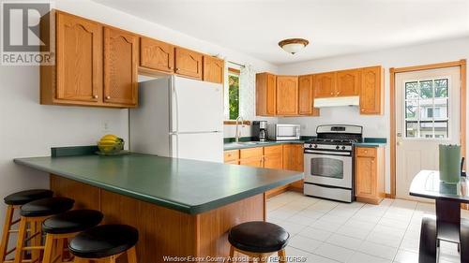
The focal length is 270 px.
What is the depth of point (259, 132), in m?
4.918
